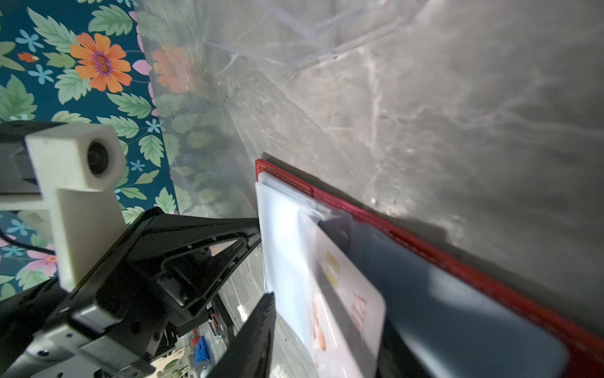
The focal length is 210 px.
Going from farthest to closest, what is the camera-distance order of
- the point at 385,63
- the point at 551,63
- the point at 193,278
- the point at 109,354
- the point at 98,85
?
the point at 98,85 > the point at 193,278 > the point at 109,354 > the point at 385,63 > the point at 551,63

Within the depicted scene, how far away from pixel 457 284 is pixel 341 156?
5.8 centimetres

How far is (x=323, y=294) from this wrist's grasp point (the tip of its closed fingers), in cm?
1.4

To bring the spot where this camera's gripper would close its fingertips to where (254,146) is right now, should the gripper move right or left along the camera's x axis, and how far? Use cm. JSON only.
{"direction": "left", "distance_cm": 4.3}

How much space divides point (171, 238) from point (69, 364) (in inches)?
2.83

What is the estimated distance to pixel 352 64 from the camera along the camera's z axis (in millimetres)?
79

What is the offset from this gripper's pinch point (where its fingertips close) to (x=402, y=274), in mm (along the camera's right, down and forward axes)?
(34, -18, -15)

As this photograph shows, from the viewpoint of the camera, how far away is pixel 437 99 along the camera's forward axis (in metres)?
0.061

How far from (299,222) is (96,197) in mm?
132

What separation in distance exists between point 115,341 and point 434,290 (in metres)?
0.164

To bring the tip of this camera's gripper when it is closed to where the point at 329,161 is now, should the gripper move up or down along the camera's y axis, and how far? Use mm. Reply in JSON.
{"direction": "up", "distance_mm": 60}

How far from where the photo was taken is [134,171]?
0.532 m

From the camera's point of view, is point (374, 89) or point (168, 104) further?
point (168, 104)

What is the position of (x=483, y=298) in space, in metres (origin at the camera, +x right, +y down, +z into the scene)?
(0.049, 0.031, 0.061)

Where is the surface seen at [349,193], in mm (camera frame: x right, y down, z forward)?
(16, 4, 93)

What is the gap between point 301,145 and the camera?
11.2cm

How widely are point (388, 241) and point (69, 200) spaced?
6.59 inches

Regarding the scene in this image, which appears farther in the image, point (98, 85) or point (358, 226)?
point (98, 85)

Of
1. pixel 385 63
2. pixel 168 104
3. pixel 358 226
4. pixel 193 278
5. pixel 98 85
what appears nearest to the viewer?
pixel 385 63

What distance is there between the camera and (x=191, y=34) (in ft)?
0.664

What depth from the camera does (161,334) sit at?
0.143 meters

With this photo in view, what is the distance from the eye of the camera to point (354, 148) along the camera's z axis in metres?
0.087

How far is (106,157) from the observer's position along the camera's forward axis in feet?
0.433

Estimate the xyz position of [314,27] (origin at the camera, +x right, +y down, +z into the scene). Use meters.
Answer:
(0.000, -0.061, 0.088)

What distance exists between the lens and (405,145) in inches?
2.77

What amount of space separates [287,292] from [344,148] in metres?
0.105
